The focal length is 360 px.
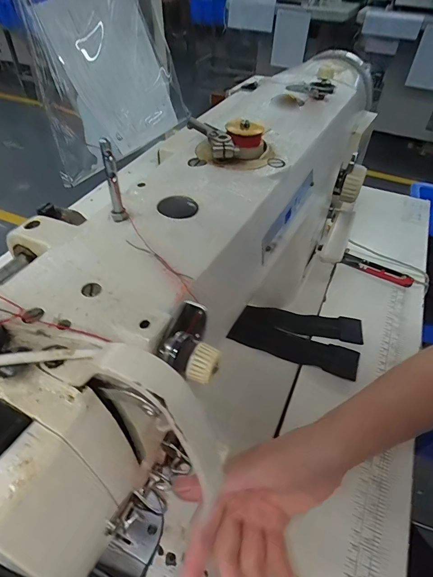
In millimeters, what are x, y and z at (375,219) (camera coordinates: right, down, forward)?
(266, -116, 604)

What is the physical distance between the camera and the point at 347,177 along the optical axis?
0.383 metres

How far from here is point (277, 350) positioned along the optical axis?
1.272ft

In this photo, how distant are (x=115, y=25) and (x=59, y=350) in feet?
1.977

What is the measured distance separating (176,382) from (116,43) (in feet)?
1.996

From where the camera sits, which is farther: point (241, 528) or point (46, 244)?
point (241, 528)

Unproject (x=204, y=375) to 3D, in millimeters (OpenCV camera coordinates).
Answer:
(-4, 31, 128)

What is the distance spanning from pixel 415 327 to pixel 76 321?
1.345 ft

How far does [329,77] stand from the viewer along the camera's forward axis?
33.3 centimetres

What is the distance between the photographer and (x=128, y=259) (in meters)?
0.155

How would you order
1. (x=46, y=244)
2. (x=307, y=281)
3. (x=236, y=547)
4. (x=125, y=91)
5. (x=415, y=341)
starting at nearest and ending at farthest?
(x=46, y=244) → (x=236, y=547) → (x=415, y=341) → (x=307, y=281) → (x=125, y=91)

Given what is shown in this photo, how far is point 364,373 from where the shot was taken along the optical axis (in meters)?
0.366

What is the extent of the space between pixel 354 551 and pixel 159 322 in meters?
0.255

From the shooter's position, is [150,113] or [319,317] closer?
[319,317]

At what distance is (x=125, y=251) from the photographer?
157mm

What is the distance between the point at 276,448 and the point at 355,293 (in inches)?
11.13

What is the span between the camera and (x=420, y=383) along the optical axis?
0.972 ft

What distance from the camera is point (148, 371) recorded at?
12.4 cm

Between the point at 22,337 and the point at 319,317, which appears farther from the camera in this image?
the point at 319,317

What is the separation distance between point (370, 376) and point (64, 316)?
325 millimetres

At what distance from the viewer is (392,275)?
1.572ft

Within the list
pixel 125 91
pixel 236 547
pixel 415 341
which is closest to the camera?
pixel 236 547

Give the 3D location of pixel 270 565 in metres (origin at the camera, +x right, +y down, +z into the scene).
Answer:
(0.036, 0.186, 0.242)
